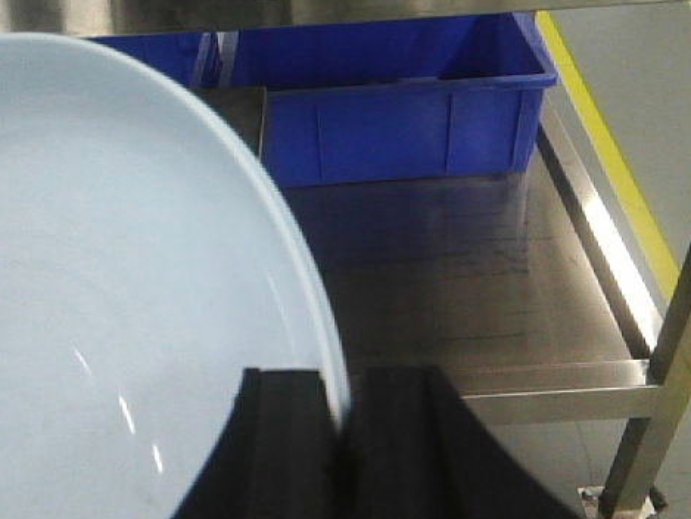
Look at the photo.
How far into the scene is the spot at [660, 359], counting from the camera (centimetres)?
The spot at [660, 359] sits about 82.4 centimetres away.
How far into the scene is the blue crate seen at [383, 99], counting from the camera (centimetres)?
The blue crate seen at [383, 99] sits about 107.0 centimetres away.
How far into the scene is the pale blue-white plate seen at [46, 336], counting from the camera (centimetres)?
The pale blue-white plate seen at [46, 336] sits about 18.6 centimetres away.
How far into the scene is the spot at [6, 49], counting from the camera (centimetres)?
The spot at [6, 49] sits about 16.0 centimetres away.
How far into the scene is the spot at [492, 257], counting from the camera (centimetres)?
The spot at [492, 257] sits about 101.7 centimetres away.
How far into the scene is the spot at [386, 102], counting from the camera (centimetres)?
The spot at [386, 102] sits about 107.4 centimetres away.
